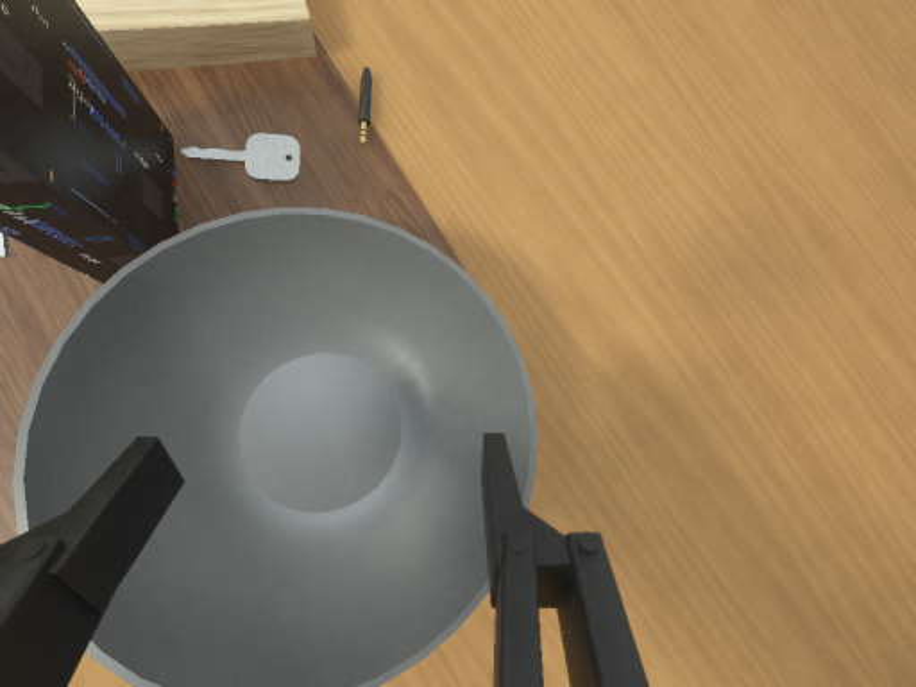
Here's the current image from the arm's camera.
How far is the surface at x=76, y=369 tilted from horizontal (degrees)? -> 69°
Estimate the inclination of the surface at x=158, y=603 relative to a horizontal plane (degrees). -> 59°
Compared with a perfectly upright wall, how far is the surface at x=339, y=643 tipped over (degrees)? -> 30°
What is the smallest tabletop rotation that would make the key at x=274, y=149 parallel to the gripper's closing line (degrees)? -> 2°
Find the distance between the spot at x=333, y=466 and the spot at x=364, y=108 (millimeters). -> 202 millimetres
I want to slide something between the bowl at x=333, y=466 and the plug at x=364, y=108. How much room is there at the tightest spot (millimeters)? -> 84 millimetres
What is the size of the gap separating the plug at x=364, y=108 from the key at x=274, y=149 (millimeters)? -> 34 millimetres
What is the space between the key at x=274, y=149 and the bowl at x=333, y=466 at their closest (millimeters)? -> 62 millimetres
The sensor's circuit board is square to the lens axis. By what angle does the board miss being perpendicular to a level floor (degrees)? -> 75°
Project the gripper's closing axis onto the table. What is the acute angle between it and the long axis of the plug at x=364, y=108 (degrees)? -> 89°
